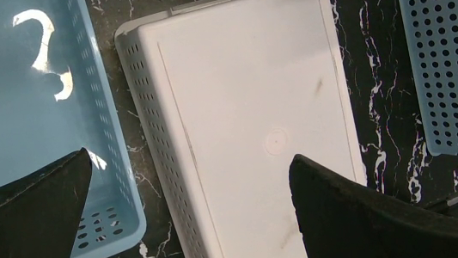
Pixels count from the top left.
Going 8 cm along the direction the fingers point: short of the blue basket near 1,79 still? Yes or no? Yes.
Measure the sideways offset of the blue basket near 1,79 from the jaws. Answer in centimeters. Tell me briefly. 17.3 cm left or so.
